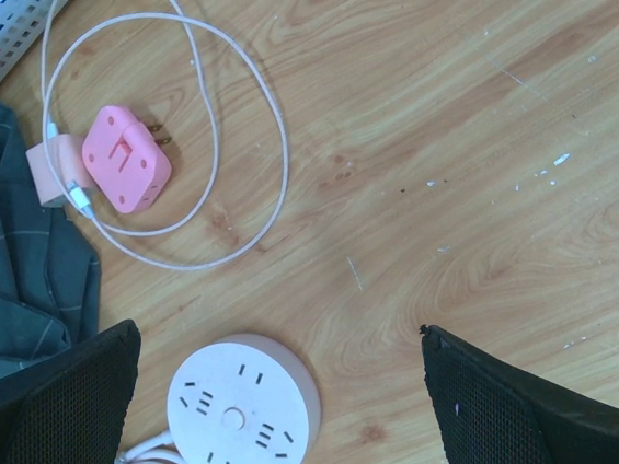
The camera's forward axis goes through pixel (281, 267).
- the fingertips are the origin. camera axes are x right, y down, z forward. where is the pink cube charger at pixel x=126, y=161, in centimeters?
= (-10.6, -9.1, 17.5)
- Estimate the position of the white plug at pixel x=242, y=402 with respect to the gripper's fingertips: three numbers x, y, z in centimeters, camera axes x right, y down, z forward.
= (-2.4, 6.8, 15.3)
